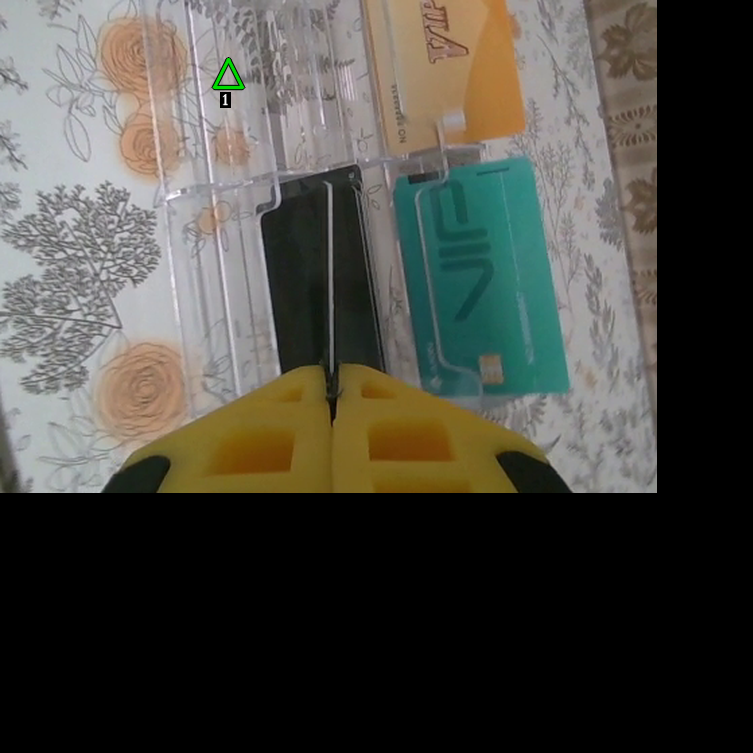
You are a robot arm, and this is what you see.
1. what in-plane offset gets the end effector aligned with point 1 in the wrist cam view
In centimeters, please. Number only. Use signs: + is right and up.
(-4.8, +1.5)
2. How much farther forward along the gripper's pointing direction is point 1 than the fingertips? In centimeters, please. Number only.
19.3
